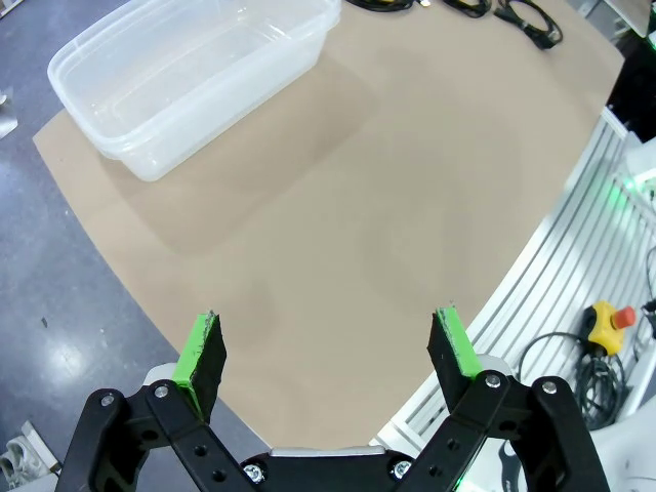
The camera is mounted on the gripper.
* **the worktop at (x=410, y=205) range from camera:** 0.44 meters
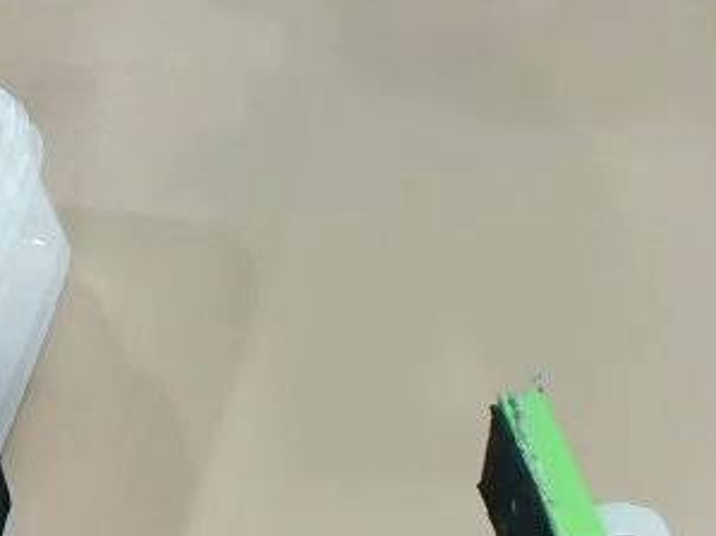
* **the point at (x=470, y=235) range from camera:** 0.46 meters
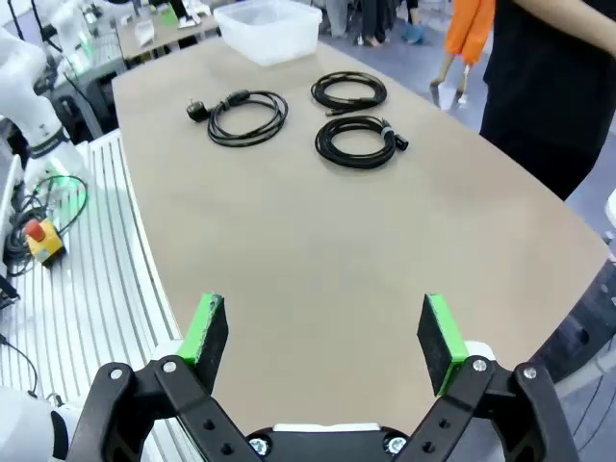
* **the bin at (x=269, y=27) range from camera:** 0.71 meters
